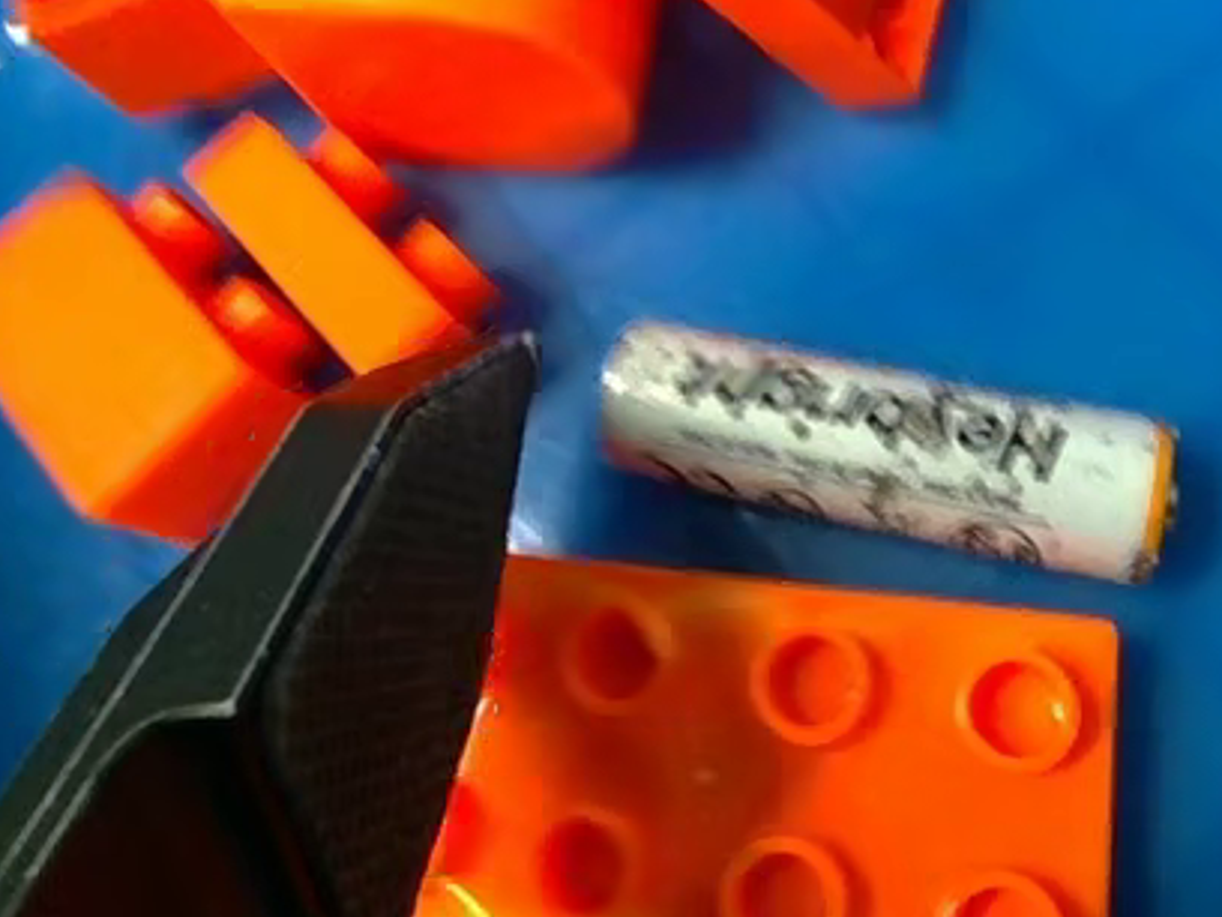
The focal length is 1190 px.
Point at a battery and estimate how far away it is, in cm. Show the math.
Position in the image: (992, 474)
Opposite edges: (604, 396), (1171, 507)
Size in the image = √((1171 − 604)² + (507 − 396)²) = 578 px
True size ≈ 4.8 cm
Distance from the camera = focal length × true size ÷ size in the image = 1190 × 4.8 ÷ 578 = 9.9 cm
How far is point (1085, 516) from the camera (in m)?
0.096
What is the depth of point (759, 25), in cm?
11.2
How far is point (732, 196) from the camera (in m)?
0.120
